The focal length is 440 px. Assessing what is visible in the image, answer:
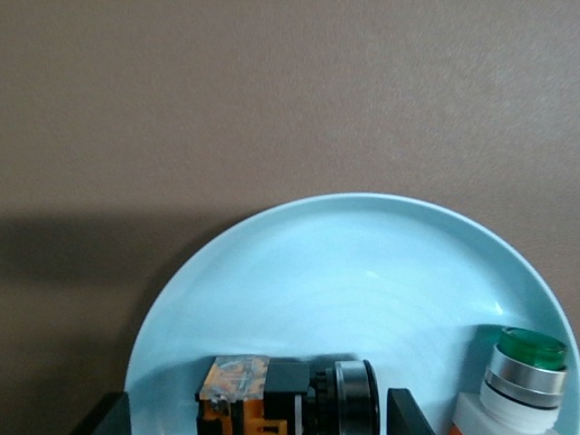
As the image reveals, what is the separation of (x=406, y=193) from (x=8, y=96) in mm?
165

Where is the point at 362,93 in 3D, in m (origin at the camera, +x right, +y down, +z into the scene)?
(0.029, -0.049, 0.174)

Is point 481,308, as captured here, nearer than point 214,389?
No

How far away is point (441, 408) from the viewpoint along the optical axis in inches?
7.36

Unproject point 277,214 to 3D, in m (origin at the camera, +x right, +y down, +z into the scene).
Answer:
(-0.005, -0.001, 0.167)

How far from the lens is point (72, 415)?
0.189 meters

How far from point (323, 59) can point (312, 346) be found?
11.8 cm

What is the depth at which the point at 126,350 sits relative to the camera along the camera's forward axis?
18.6 centimetres

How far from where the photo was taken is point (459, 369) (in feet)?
0.607

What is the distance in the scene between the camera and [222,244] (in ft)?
0.555

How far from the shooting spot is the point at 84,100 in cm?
17.4

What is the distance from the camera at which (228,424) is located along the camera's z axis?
0.153 meters

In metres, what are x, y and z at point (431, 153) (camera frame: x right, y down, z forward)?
(0.057, -0.026, 0.177)

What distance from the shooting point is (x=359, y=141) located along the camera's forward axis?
0.580 feet

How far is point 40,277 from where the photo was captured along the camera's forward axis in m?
0.182

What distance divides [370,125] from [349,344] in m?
0.092

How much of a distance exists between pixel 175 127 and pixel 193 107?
0.035 ft

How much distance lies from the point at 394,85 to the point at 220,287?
0.107 meters

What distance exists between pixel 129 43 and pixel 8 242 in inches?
3.80
